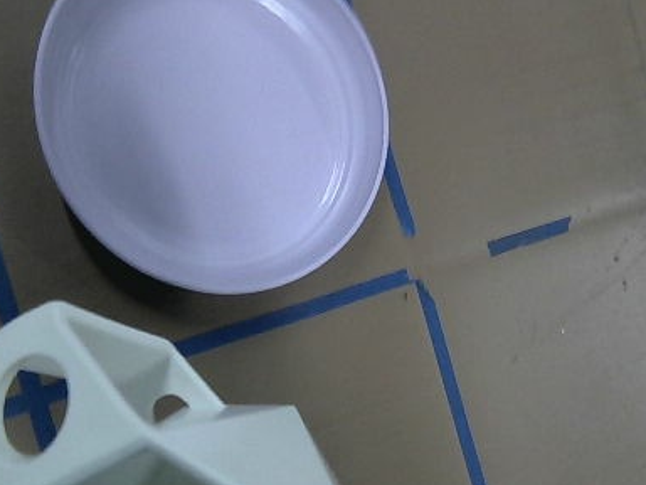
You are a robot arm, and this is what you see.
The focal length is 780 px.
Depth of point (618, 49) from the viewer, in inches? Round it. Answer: Around 23 inches.
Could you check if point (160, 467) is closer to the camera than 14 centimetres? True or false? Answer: false
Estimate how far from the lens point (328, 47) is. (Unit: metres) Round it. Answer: The depth is 0.48 metres.
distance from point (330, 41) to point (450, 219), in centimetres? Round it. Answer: ~13 centimetres
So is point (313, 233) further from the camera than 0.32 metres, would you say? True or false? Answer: true
